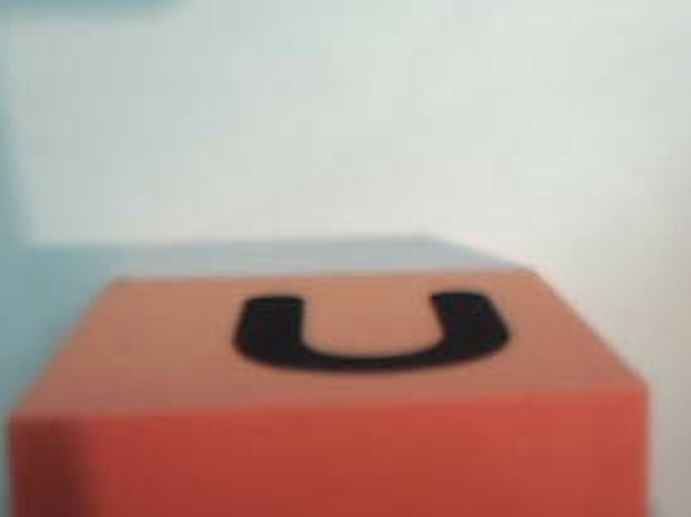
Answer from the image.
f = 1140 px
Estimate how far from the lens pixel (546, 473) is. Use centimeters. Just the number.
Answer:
9.6
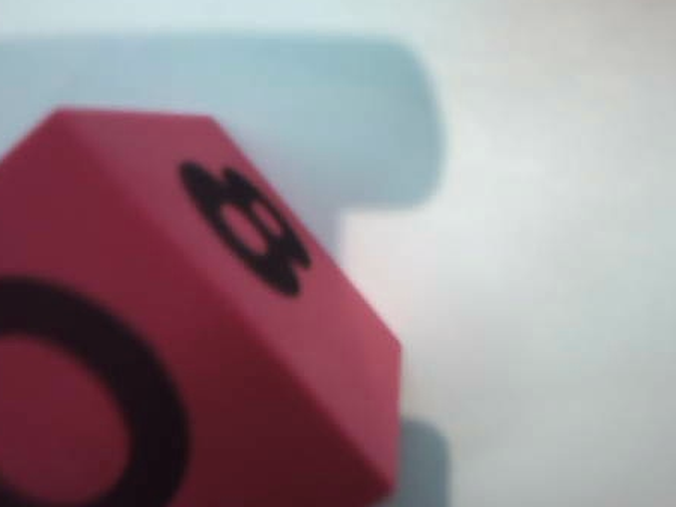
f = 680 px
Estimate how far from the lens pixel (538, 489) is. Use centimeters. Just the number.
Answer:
13.5
